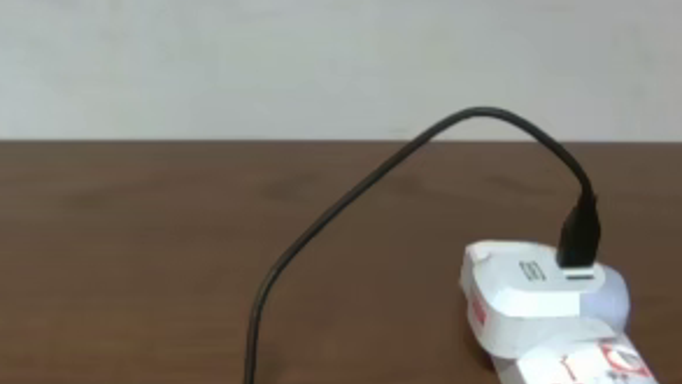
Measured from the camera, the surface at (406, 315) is 41.2 cm away.
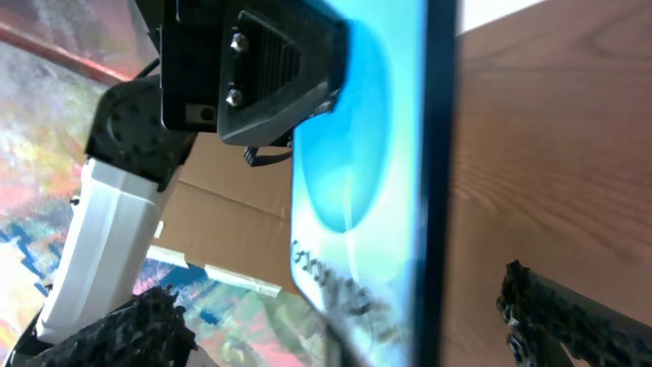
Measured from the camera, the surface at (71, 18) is 83.4 cm away.
